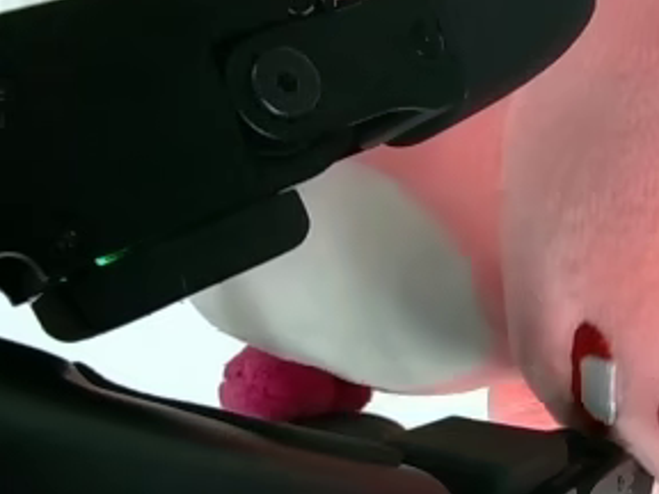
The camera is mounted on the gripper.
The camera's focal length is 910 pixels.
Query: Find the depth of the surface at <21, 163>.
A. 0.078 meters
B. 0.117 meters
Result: A
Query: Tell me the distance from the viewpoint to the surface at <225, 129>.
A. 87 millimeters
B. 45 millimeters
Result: A
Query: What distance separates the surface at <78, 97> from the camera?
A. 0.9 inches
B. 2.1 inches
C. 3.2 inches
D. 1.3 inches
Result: C
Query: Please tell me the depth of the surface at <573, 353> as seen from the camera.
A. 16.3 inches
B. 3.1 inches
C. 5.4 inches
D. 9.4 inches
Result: C
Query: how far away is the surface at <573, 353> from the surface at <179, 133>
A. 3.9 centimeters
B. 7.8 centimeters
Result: B
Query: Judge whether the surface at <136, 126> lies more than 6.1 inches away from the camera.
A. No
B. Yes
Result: A
